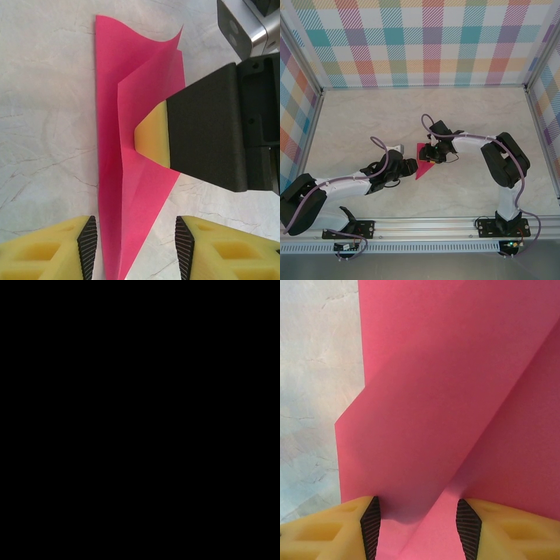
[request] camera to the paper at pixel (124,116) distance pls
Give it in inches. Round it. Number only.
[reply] 6
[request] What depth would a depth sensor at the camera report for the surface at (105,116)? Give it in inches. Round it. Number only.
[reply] 6
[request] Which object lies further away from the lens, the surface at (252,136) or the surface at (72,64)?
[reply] surface at (72,64)
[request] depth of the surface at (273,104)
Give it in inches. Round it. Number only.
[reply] 4
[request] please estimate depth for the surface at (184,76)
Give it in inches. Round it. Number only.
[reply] 9
